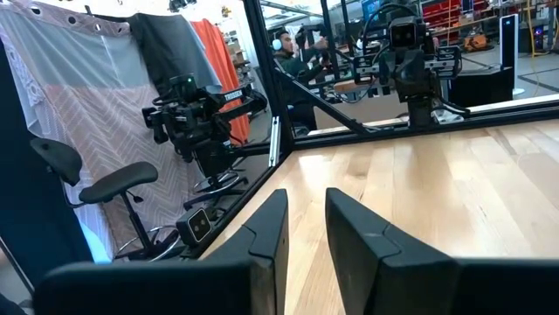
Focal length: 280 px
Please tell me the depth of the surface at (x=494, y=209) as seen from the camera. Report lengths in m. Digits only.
0.367
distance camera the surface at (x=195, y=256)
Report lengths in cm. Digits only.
44.8
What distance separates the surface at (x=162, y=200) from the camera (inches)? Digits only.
86.4
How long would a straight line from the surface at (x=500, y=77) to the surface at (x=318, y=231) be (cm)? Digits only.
279.0
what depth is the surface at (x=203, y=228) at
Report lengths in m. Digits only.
0.471
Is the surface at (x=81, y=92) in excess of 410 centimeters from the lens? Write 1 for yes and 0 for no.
0
